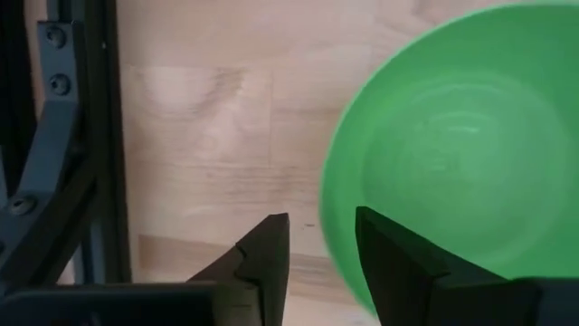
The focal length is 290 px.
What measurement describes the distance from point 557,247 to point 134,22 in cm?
24.4

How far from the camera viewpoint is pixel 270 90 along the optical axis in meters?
0.156

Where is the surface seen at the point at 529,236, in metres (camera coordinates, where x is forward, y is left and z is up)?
(0.143, -0.118, -0.035)

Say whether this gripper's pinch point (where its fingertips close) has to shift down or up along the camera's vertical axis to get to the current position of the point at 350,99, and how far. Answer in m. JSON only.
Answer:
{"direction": "up", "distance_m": 0.053}

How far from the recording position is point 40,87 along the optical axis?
15.9 cm

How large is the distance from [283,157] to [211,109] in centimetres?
4.8

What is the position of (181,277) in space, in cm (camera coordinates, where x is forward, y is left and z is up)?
(18.6, 7.0, -7.1)

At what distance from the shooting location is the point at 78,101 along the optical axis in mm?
137

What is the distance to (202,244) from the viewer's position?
17.9 centimetres

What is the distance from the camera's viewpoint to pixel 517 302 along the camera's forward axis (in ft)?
0.123

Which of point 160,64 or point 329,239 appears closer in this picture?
point 329,239

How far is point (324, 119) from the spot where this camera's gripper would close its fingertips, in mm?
63

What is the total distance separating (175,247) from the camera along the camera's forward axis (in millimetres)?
182

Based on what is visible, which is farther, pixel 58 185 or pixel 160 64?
pixel 160 64

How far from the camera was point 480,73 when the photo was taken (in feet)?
0.438

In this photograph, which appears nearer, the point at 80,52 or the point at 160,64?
the point at 80,52

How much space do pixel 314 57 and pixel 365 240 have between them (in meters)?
0.098

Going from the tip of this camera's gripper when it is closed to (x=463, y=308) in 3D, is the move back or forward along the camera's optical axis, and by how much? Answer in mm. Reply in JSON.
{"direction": "back", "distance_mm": 62}

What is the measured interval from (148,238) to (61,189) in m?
0.066

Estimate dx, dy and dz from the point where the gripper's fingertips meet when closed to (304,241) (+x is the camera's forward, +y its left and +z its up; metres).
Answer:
(0.059, 0.003, -0.024)

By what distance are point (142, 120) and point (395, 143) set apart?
14.2cm

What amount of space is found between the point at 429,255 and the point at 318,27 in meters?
0.121

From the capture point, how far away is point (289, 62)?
152 mm

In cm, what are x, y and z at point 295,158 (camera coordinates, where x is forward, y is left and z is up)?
(16.1, -0.2, 0.4)

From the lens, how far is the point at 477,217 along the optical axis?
147 millimetres
